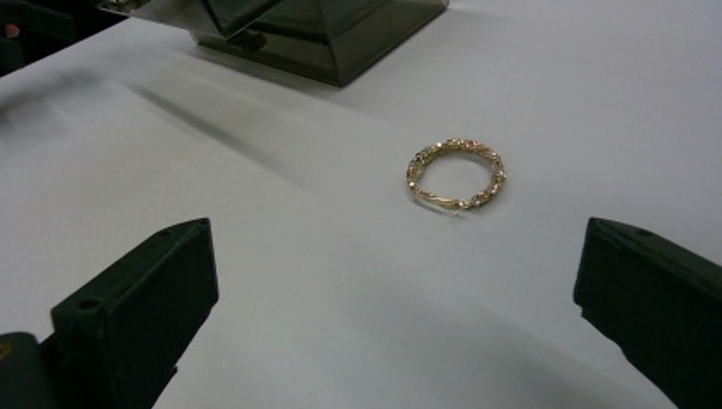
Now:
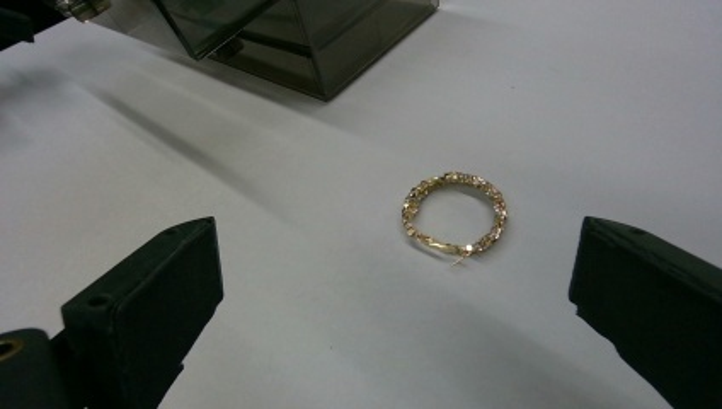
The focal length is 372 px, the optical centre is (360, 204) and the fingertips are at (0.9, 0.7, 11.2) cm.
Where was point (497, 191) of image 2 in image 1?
[496, 154]
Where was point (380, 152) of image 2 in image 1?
[389, 127]
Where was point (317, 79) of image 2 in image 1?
[333, 66]
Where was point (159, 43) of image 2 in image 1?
[193, 26]
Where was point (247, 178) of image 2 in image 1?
[267, 152]
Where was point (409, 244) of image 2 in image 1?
[412, 201]
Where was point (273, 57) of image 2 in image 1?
[293, 48]
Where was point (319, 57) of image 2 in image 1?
[335, 43]
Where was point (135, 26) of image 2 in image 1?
[174, 16]
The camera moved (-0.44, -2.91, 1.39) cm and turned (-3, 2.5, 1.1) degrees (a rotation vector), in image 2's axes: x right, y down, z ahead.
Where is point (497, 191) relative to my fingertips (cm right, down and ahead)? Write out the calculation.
Match in image 1: (496, 154)
Lens distortion: small
With the camera's turn undone = (496, 154) rotated by (3, -2.5, -1.1) degrees = (478, 132)
Disparity in y = 132 - 191 = -59 px
Pixels from centre = 132 - 204 = -72 px
Depth = (focal length * move down - pixels from centre * move ahead) / disparity = (372 * (-2.91) - (-72) * 1.39) / (-59) = (-1082.52 - (-100.08)) / (-59) = -982.44 / (-59) = 16.7 cm
Right of the camera = (x - centre x) * depth / focal length = (497 - 360) * 16.7 / 372 = 6.2 cm
Down from the camera = (y - centre y) * depth / focal length = (191 - 204) * 16.7 / 372 = -0.6 cm
Offset = (right, down, depth) - fingertips = (6.2, -0.6, 16.7) - (0.9, 0.7, 11.2) = (5.3, -1.3, 5.5) cm
Would closing now pinch that exact spot? no
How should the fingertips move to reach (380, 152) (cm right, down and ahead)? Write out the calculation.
Match in image 1: (389, 127)
Lens distortion: small
With the camera's turn undone = (389, 127) rotated by (3, -2.5, -1.1) degrees = (371, 106)
Disparity in y = 106 - 152 = -46 px
Pixels from centre = 106 - 204 = -98 px
Depth = (focal length * move down - pixels from centre * move ahead) / disparity = (372 * (-2.91) - (-98) * 1.39) / (-46) = (-1082.52 - (-136.22)) / (-46) = -946.3 / (-46) = 20.6 cm
Right of the camera = (x - centre x) * depth / focal length = (380 - 360) * 20.6 / 372 = 1.1 cm
Down from the camera = (y - centre y) * depth / focal length = (152 - 204) * 20.6 / 372 = -2.9 cm
Offset = (right, down, depth) - fingertips = (1.1, -2.9, 20.6) - (0.9, 0.7, 11.2) = (0.2, -3.6, 9.4) cm
Would closing now pinch that exact spot? no
